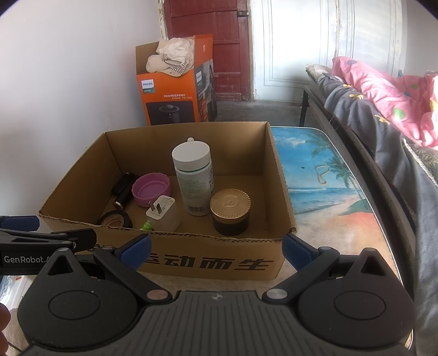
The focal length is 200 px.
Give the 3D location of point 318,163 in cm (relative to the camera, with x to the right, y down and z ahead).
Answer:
(21.0, -4.9, 38.8)

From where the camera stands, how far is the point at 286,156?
413 millimetres

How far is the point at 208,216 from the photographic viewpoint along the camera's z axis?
30.7cm

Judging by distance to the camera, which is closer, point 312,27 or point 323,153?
point 323,153

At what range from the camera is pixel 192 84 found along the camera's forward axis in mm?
1080

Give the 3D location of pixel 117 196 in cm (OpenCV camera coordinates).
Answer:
(-19.1, 1.8, 35.7)

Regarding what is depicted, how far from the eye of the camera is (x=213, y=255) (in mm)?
179

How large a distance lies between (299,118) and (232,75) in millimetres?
723

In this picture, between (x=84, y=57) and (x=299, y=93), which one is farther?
(x=299, y=93)

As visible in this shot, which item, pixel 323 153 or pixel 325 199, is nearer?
pixel 325 199

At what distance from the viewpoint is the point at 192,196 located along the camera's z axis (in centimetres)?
28.1

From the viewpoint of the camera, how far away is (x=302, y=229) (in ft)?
0.905

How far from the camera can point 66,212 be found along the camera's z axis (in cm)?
23.6

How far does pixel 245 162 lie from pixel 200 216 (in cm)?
12.1

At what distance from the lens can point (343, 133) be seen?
563 millimetres

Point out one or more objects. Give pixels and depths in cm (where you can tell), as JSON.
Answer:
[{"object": "dropper bottle", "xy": [190, 139]}, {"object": "box wall", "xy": [164, 246], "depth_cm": 17.7}, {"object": "white bottle", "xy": [195, 175], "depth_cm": 25.6}, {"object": "glue stick", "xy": [146, 225], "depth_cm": 28.5}]

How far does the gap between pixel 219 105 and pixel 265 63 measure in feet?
1.945

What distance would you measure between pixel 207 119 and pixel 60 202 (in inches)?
50.24
